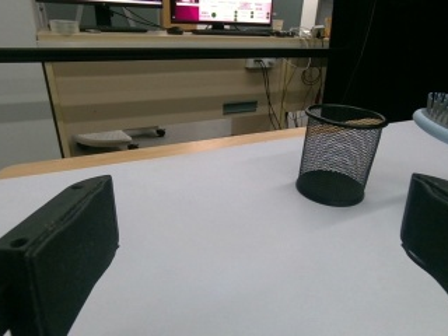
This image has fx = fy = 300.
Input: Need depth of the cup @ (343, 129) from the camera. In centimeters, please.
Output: 30.9 centimeters
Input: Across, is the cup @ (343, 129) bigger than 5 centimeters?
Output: yes
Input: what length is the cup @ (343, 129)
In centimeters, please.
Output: 12.3 centimeters
